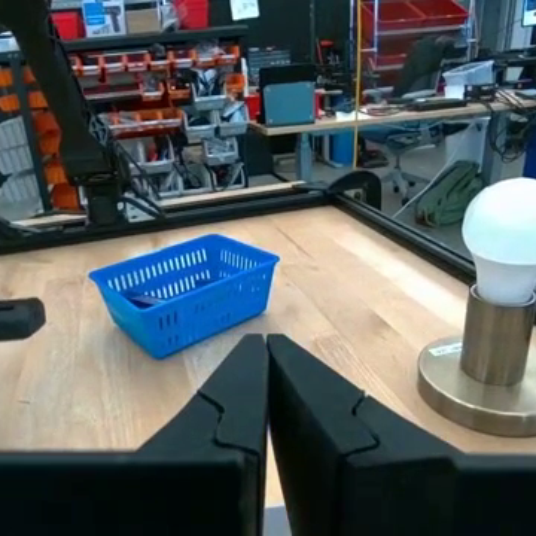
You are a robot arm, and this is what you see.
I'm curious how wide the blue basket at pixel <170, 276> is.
15.5 cm
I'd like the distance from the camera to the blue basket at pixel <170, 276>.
50.3 cm
